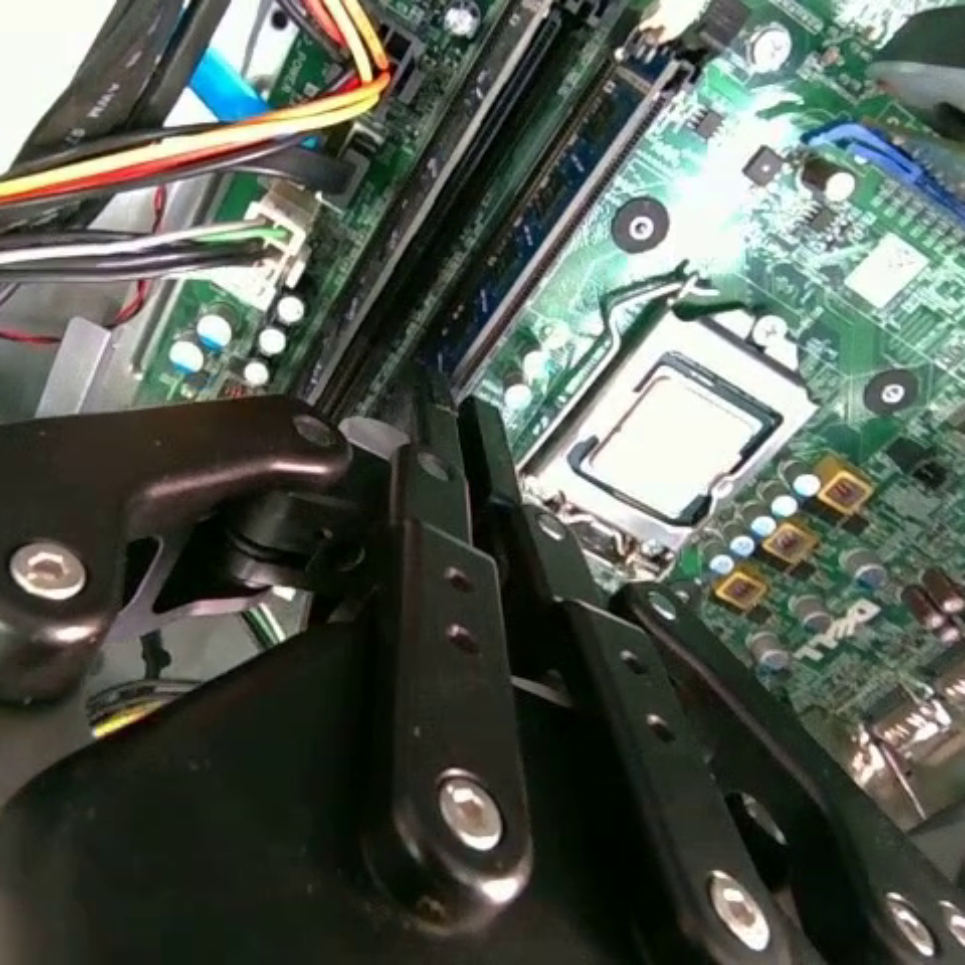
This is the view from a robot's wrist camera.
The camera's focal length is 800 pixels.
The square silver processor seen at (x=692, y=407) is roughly 5.5 cm across.
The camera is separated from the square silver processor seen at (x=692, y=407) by 18.6 cm.
